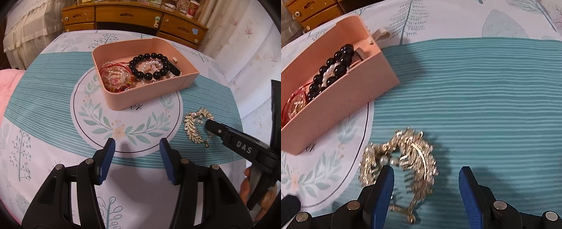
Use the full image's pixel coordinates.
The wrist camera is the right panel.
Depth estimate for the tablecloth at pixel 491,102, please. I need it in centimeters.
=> 15.0 centimeters
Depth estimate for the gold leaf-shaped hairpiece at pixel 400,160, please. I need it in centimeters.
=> 14.2 centimeters
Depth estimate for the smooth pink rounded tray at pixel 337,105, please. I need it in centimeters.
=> 16.6 centimeters
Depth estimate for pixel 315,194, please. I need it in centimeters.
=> 15.4 centimeters
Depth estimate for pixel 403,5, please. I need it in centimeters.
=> 27.1 centimeters
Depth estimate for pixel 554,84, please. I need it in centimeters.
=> 14.1 centimeters
